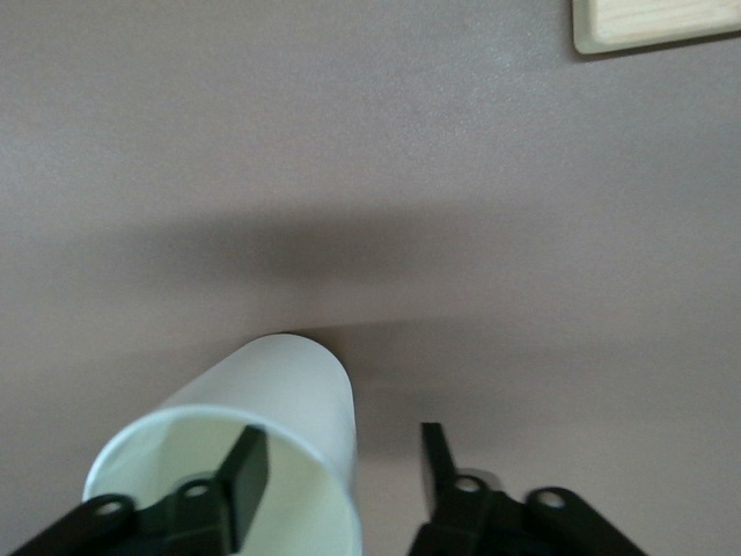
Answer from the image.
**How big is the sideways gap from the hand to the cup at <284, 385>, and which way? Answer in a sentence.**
For the fingers to line up with the cup at <284, 385>, the hand should shift 0.02 meters to the left.

